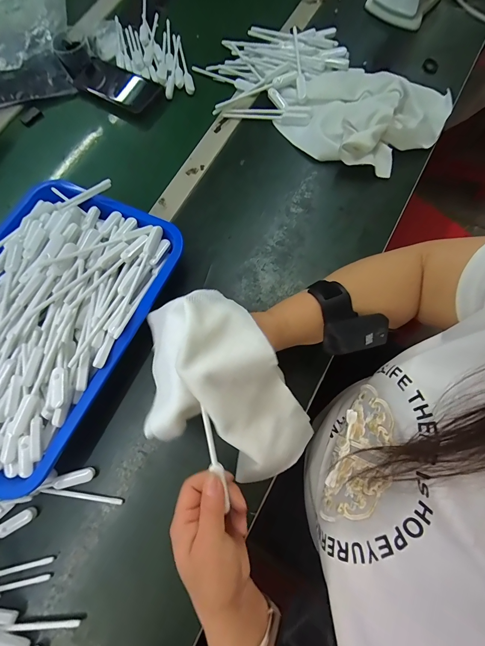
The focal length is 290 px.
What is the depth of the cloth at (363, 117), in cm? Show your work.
Endpoints: (274, 124), (452, 99)
True size ≈ 27.5 cm
Size in the image = √((452 - 274)² + (124 - 99)²) = 180 px
Distance = focal length × true size / size in the image = 290 × 27.5 / 180 = 44.3 cm
